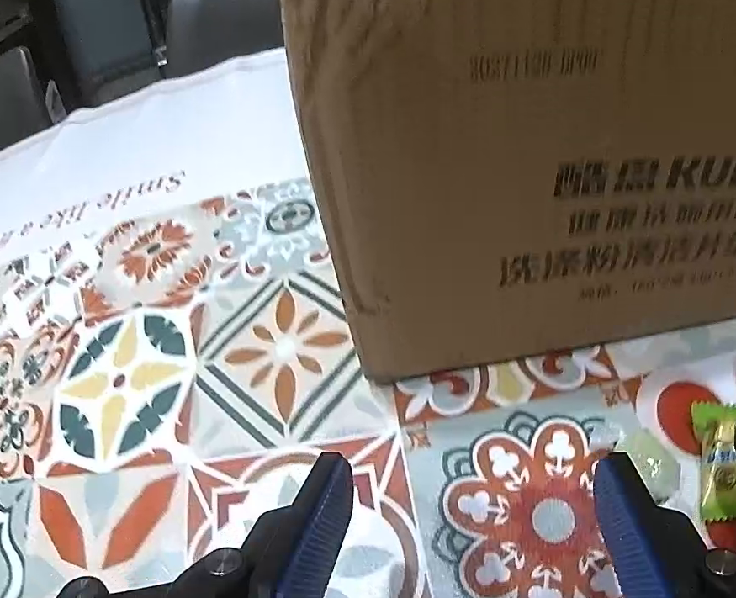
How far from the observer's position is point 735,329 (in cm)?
19.4

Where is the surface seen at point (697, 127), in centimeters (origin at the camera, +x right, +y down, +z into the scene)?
(9.3, -5.2, 12.2)

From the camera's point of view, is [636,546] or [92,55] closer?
[636,546]

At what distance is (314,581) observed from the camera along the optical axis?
0.289 ft

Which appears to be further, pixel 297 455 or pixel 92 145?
pixel 92 145

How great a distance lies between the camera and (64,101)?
130.3 cm

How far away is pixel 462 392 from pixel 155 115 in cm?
43.6

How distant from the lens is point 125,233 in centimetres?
32.6

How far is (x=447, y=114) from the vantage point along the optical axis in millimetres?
122

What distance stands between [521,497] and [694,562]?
0.10 metres

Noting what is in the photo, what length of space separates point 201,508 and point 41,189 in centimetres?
39.5

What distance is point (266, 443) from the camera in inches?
7.83

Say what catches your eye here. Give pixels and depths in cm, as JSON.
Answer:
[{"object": "open cardboard box", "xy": [589, 156], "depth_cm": 13.1}]

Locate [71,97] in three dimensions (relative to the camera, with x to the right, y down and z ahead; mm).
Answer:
(-928, -606, 1305)

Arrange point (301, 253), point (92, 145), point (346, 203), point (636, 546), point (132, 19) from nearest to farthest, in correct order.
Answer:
point (636, 546), point (346, 203), point (301, 253), point (92, 145), point (132, 19)

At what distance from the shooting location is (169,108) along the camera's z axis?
0.48 m

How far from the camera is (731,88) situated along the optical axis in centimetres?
11.1

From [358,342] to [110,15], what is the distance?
1506 millimetres
